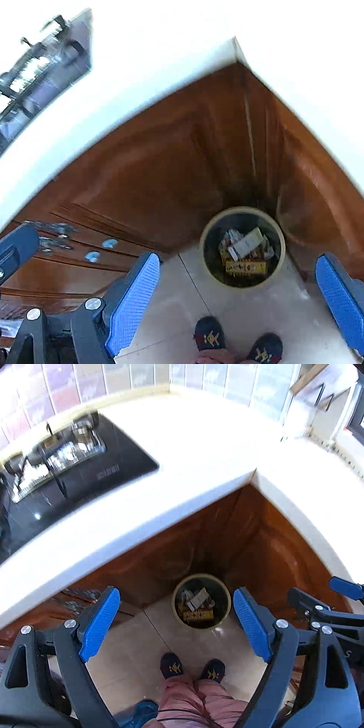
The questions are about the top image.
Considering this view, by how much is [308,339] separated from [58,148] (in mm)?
889

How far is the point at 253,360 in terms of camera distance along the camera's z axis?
571mm

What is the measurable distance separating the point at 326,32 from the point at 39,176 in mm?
352

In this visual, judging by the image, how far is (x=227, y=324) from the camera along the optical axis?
722mm

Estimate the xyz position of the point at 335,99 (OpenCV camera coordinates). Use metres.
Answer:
(0.105, -0.062, 0.133)

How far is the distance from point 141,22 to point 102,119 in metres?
0.15

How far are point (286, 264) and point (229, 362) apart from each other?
0.40 meters

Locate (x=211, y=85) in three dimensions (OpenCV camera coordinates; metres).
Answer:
(0.033, -0.121, 0.275)

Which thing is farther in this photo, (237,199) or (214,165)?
(237,199)

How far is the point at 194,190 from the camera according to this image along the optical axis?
529mm

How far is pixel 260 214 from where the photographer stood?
61.9 centimetres

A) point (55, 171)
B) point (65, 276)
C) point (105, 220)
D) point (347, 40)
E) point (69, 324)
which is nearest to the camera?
point (69, 324)

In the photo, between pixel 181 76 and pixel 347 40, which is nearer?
pixel 347 40

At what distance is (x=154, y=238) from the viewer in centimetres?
66.5

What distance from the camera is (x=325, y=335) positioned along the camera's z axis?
57.1 centimetres

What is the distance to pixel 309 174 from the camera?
0.816 feet

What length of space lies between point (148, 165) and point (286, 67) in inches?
10.28

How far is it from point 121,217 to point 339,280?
443 mm

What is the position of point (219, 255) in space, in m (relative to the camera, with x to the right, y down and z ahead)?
(0.119, 0.244, 0.744)

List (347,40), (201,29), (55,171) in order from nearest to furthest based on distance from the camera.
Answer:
1. (347,40)
2. (201,29)
3. (55,171)

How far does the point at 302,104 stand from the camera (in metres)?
0.17

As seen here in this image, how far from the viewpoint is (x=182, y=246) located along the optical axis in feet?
2.87

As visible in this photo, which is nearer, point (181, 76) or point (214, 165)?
point (181, 76)
